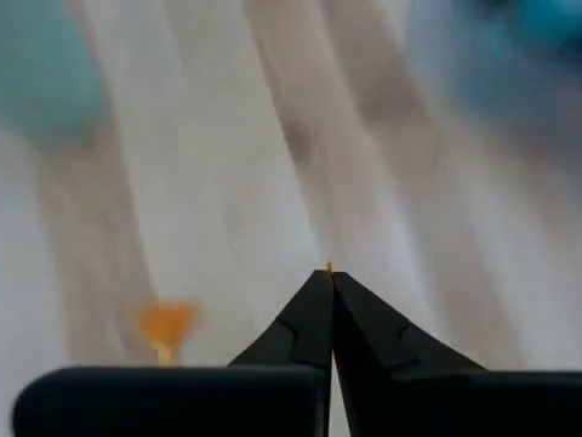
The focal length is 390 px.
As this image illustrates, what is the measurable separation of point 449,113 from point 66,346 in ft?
0.721

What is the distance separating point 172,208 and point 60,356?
0.085 meters

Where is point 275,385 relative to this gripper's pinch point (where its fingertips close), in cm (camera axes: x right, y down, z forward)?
(-1.3, -0.4, -7.5)

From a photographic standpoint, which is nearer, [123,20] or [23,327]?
[23,327]

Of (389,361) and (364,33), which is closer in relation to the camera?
(389,361)

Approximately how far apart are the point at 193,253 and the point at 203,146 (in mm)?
54

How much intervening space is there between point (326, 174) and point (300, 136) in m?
0.024

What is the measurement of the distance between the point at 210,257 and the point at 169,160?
0.054 m

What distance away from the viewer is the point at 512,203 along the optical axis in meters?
0.194

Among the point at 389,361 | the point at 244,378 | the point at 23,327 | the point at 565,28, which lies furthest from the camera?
the point at 565,28

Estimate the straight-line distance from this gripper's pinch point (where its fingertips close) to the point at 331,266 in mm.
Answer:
80

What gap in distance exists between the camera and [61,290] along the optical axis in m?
0.187

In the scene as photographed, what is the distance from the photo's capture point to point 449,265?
18.9 cm

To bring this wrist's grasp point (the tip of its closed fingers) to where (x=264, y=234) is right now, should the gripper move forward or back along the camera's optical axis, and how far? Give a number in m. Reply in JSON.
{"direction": "forward", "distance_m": 0.083}

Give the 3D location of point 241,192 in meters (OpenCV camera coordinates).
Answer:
(-0.024, -0.013, 0.195)

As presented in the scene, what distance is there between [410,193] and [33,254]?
18.7 centimetres

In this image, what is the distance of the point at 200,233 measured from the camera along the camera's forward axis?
0.192m

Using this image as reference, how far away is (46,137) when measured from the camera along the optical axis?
0.201m

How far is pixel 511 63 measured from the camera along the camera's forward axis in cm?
20.6

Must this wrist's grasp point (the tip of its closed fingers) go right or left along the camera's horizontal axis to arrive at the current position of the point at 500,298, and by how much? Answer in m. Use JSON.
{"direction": "right", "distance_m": 0.088}

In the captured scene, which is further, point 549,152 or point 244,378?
point 549,152

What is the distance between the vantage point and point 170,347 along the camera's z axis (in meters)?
0.182

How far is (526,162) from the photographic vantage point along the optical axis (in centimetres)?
19.8

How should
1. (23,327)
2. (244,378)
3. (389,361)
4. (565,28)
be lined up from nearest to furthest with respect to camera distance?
(244,378) < (389,361) < (23,327) < (565,28)

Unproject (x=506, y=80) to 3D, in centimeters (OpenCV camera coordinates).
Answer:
(11.3, -7.2, 20.3)

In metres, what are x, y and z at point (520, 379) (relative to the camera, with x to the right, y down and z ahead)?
(0.021, 0.014, 0.035)

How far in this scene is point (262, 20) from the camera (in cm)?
21.2
